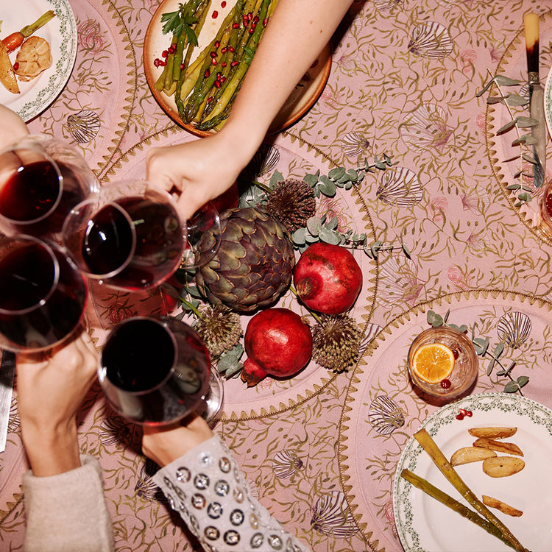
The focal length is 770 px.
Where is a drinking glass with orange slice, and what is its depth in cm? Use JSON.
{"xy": [443, 363], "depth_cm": 88.9}
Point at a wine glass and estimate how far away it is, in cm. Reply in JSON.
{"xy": [158, 372], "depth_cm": 75.3}
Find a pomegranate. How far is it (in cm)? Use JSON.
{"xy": [275, 345], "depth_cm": 85.3}
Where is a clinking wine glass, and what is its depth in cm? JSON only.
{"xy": [125, 235], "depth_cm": 77.9}
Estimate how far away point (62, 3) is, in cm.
94.4
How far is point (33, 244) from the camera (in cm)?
78.4
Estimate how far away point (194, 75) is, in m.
0.924
